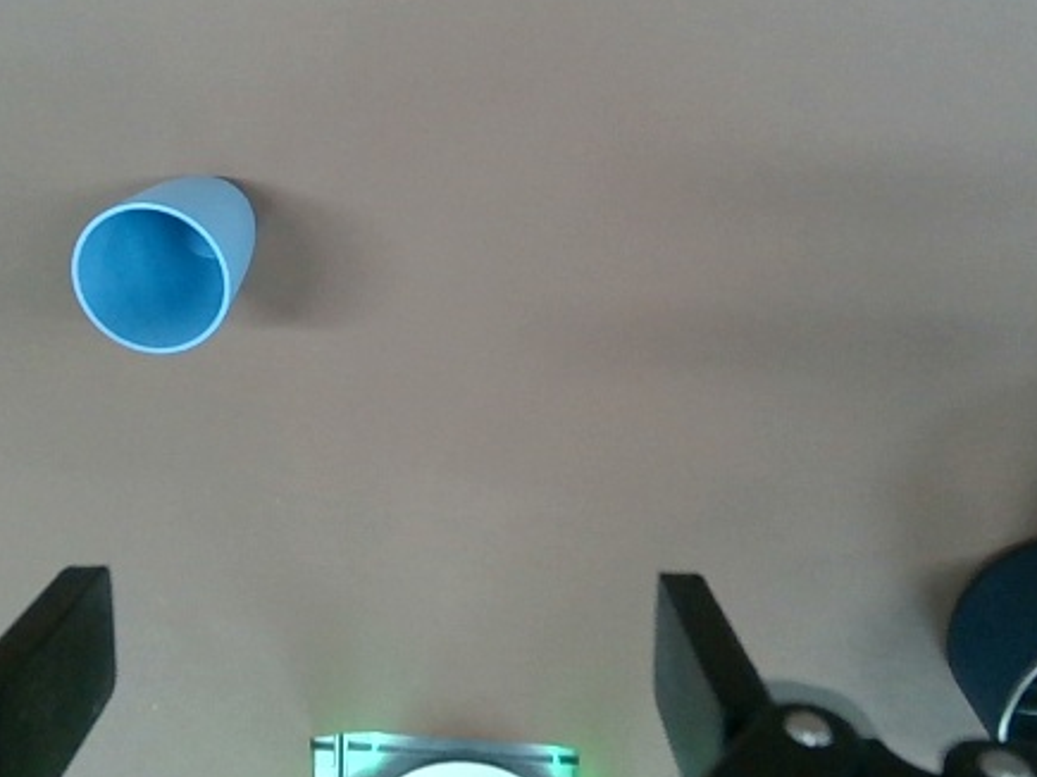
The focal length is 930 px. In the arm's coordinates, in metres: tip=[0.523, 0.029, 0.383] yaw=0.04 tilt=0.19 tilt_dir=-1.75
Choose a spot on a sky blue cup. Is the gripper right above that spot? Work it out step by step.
Sky blue cup: at (158, 265)
Spot straight below the gripper: (456, 163)
Offset right in the picture ≈ -0.167 m
Offset up in the picture ≈ -0.049 m
Picture right, in the arm's axes = (cos(yaw), sin(yaw)) = (cos(0.04), sin(0.04)) = (0.999, 0.040)
Picture up, in the arm's axes = (-sin(yaw), cos(yaw)) = (-0.040, 0.999)
Move = offset right · picture right + offset up · picture up = -0.167 · (0.999, 0.040) + (-0.049) · (-0.040, 0.999) = (-0.165, -0.056) m
Target = tip + move = (0.523, 0.029) + (-0.165, -0.056) = (0.358, -0.027) m
Distance to move = √((-0.165)² + (-0.056)²) = 0.174 m
Lined up (within 0.02 m)? 0.174 ≥ 0.02, so no
